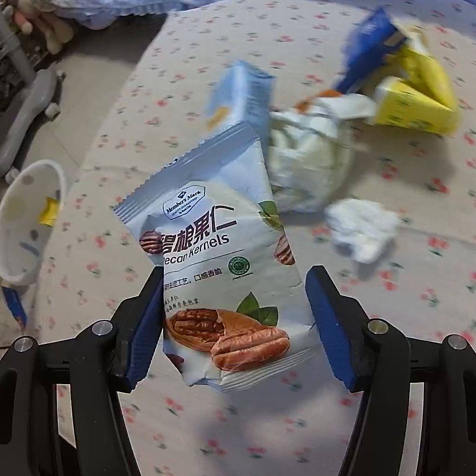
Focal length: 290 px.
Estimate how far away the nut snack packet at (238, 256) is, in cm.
10.9
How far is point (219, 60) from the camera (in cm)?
28.4
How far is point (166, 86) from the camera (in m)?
0.29
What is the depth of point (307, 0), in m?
0.29
